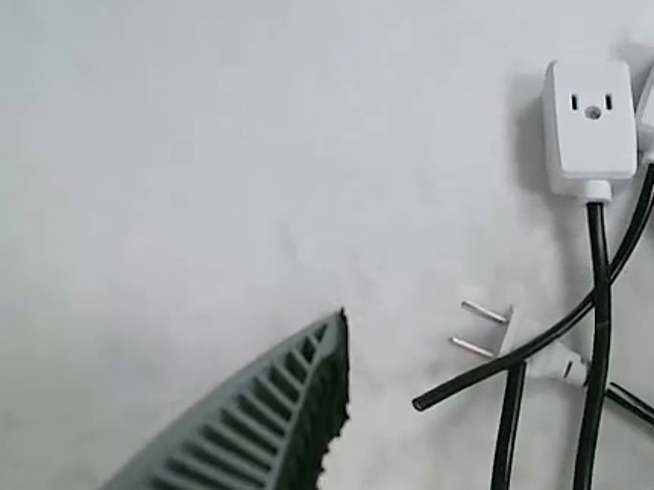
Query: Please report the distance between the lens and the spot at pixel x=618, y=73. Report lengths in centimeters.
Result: 21.9 cm.
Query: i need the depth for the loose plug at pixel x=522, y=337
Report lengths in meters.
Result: 0.209 m.
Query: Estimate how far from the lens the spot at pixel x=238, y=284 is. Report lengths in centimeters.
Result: 22.8 cm.
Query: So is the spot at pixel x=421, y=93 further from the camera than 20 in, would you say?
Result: No.
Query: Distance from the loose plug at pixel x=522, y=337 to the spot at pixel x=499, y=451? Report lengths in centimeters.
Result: 3.4 cm.
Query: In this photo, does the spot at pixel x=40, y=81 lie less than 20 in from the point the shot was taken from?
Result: Yes.
